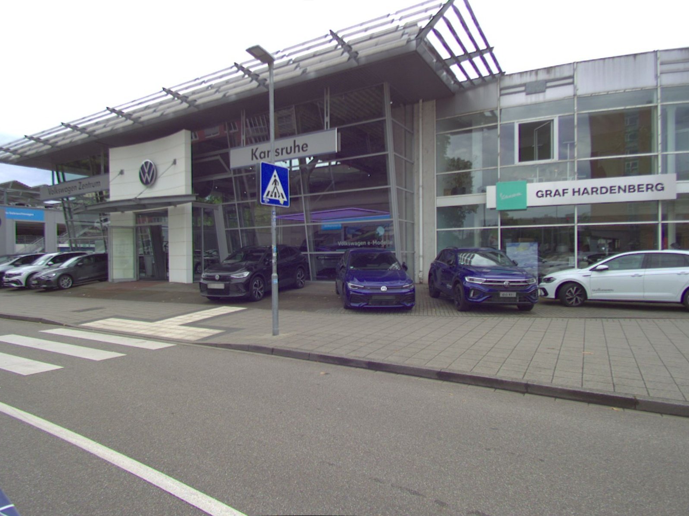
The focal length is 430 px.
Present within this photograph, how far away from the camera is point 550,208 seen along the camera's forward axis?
15493mm

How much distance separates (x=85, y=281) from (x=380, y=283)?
15599 mm

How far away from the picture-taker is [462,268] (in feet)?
36.1

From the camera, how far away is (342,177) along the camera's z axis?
29475mm

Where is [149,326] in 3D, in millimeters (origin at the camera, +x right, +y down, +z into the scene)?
(-4465, 1524, 9517)

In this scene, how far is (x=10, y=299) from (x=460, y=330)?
56.9 feet

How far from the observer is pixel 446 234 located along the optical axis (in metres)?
16.7

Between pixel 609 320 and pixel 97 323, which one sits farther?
pixel 97 323

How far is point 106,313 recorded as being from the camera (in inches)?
449

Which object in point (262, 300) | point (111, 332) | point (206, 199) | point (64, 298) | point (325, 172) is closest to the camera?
point (111, 332)

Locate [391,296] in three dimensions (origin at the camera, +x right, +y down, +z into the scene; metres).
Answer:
(1.09, 0.89, 10.24)

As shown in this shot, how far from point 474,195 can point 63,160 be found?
21.9 meters

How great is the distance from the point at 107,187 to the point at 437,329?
737 inches

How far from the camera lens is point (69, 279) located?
18.6m

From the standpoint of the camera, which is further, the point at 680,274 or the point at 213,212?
the point at 213,212

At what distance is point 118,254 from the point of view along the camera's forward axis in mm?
19038

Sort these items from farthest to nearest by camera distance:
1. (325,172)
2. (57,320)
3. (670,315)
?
(325,172)
(57,320)
(670,315)

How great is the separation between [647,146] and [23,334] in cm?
2009

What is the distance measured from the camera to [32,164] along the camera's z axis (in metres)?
24.0

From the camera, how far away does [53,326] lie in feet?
32.6

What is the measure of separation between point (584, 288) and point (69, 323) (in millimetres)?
12951

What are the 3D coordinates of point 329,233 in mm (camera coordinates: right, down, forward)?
(-1303, -2005, 36648)
